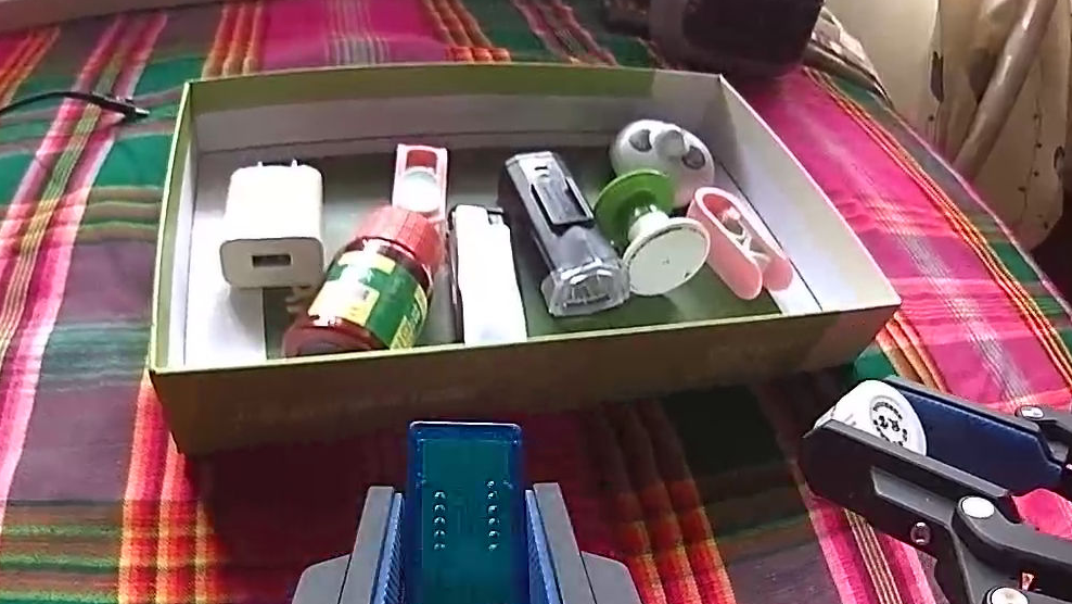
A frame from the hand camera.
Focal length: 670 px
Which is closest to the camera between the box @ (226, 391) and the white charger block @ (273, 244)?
the box
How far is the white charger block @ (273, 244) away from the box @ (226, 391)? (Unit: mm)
approx. 64 millimetres
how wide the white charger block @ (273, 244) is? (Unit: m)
approx. 0.030 metres
